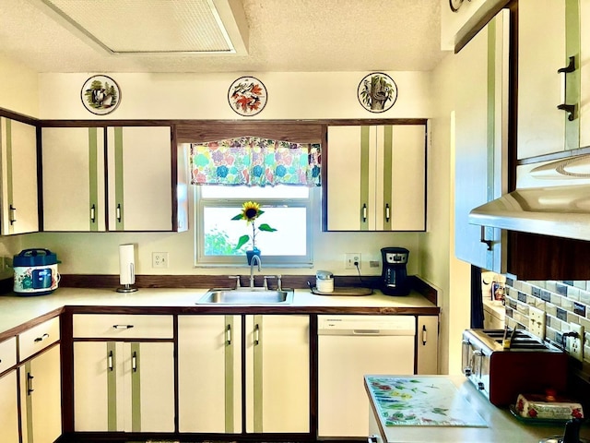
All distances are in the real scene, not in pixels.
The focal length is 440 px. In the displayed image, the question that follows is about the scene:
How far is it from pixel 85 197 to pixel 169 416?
154 cm

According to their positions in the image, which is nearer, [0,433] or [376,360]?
[0,433]

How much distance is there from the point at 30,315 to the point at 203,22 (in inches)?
72.4

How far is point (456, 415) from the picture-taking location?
1.43 meters

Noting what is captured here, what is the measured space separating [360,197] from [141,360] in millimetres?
1735

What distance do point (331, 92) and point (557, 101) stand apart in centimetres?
200

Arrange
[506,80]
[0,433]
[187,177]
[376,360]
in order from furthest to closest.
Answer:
[187,177] → [376,360] → [0,433] → [506,80]

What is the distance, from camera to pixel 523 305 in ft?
5.88

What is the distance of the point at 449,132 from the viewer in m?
2.53

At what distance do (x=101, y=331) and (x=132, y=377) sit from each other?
338mm

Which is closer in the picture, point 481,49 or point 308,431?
point 481,49

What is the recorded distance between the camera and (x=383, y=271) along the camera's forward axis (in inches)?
120

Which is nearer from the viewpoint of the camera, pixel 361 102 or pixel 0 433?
pixel 0 433

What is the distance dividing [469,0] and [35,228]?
2843 millimetres

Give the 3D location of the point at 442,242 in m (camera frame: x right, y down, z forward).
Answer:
(0.89, 0.13, 2.66)

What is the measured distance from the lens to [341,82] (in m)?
2.95

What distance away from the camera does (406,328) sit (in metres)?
2.67

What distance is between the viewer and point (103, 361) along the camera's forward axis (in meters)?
2.72

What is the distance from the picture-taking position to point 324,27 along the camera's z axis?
2.22 metres

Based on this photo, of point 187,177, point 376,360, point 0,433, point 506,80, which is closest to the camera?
point 506,80

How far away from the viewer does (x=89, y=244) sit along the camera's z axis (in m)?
3.26

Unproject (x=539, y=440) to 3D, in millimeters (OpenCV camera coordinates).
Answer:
(708, 633, 1267)

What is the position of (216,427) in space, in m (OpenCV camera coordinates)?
(-0.49, 1.28, 2.73)
